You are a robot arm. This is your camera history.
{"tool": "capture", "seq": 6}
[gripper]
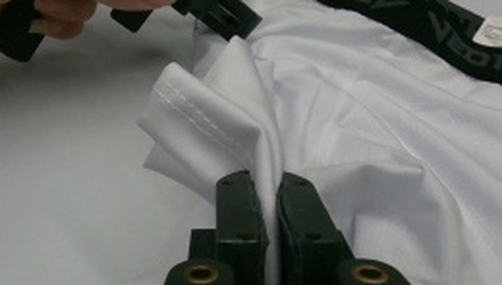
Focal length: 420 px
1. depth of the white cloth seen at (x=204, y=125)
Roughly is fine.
Looks like 0.13 meters.
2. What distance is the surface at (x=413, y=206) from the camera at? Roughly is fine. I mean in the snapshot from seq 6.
Estimated at 0.19 meters.
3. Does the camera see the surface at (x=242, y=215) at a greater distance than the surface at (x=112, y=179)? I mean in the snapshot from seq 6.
no
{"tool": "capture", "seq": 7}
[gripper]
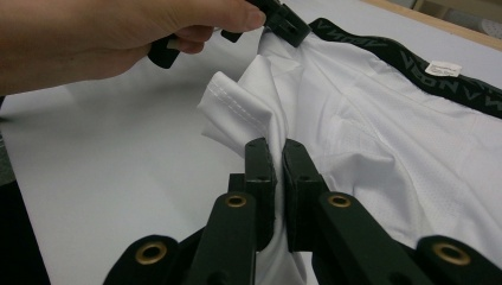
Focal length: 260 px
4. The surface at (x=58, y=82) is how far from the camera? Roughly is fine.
Its depth is about 0.18 meters.
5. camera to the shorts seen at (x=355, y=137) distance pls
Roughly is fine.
The depth is 0.21 meters.
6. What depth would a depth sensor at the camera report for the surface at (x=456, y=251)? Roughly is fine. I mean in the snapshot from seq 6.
Looks like 0.18 meters.
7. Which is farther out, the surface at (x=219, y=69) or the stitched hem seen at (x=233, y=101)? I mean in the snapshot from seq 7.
Probably the surface at (x=219, y=69).
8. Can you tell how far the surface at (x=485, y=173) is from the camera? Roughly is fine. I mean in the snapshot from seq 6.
0.22 meters.
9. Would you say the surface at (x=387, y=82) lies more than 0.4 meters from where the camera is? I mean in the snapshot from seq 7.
no
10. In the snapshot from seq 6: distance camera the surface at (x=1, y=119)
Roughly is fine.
It's about 0.22 meters away.
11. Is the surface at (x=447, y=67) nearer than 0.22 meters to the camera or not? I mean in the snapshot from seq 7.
no
